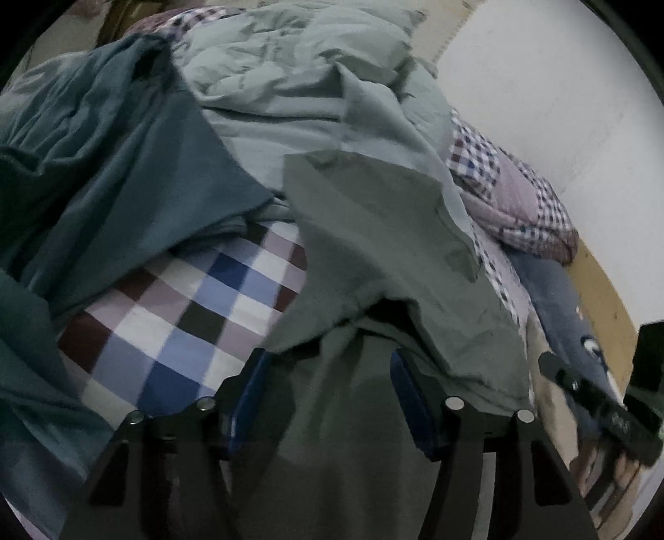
Which has the larger depth value, the pale mint-grey quilt near column 291, row 75 or the pillow near column 515, row 200? -> The pillow is further away.
200 millimetres — is the grey-green garment near column 374, row 233 closer than that to the camera? -> no
Please determine how far apart the pillow near column 515, row 200 and the checked sheet near column 187, row 316 are. [mm] -> Roughly 922 millimetres in a straight line.
Depth estimate for pixel column 162, row 329, please. [mm] -> 106 millimetres, roughly.
Check the photo: how much farther is pixel column 201, row 183 than the checked sheet near column 187, row 316? [mm] -> Roughly 28 millimetres.
i need the depth for pixel column 233, row 99
[mm] -> Roughly 244 millimetres from the viewpoint.
